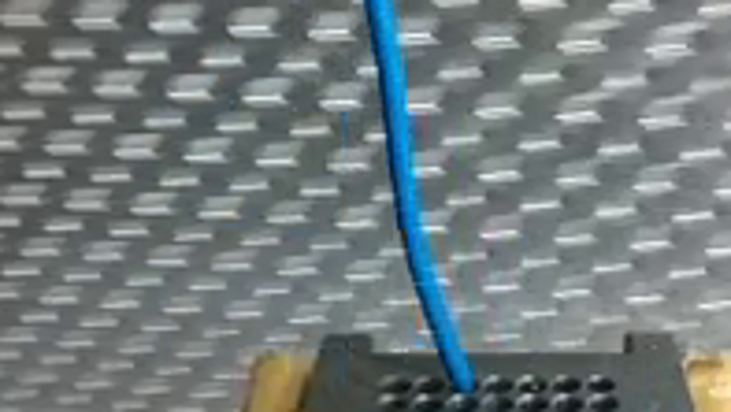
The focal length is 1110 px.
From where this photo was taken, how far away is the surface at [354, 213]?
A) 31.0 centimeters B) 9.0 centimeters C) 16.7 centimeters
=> A
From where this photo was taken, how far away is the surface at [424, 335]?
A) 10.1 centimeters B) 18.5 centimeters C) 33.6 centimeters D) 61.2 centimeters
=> C
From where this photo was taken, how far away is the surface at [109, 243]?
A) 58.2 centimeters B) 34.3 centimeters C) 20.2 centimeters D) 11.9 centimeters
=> B
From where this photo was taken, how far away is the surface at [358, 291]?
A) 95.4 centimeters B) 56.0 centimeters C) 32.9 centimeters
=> C
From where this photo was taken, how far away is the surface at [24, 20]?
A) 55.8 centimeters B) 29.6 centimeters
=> B
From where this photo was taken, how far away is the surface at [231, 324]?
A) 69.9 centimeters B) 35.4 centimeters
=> B
